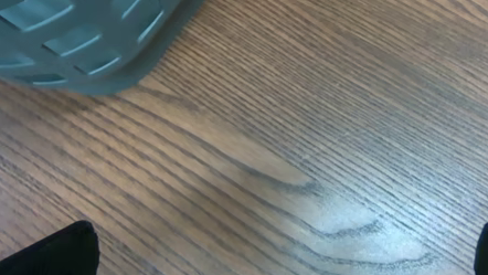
gripper to the basket located at (65, 6): go left or go right?

left

By how much should the gripper move forward to bring its tips level with the basket located at (65, 6) (cm)? Number only.

5.5

